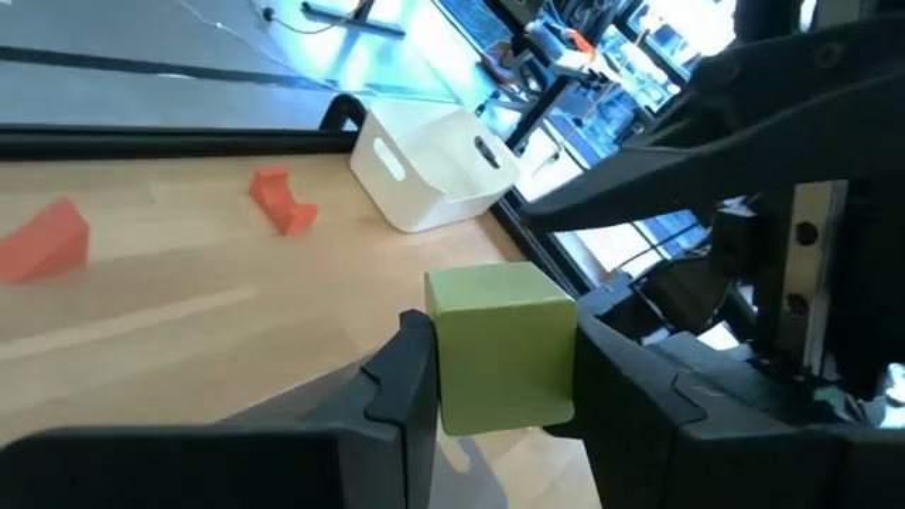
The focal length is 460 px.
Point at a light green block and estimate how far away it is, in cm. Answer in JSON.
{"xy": [501, 310], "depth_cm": 9.2}
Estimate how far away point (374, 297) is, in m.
0.458
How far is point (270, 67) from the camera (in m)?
2.227
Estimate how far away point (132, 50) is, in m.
1.748
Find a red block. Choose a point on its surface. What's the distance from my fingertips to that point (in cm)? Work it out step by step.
Where the fingertips would meet: at (499, 339), depth: about 11.0 cm
Red block: at (290, 214), depth: about 44.2 cm
Forward = object depth - fingertip depth = 44.2 - 11.0 = 33.2 cm
Right of the fingertips: about -17.1 cm
Down from the fingertips: about -6.3 cm
Total distance = sqrt(forward^2 + right^2 + down^2) = sqrt(33.2^2 + (-17.1)^2 + (-6.3)^2) = 37.9 cm
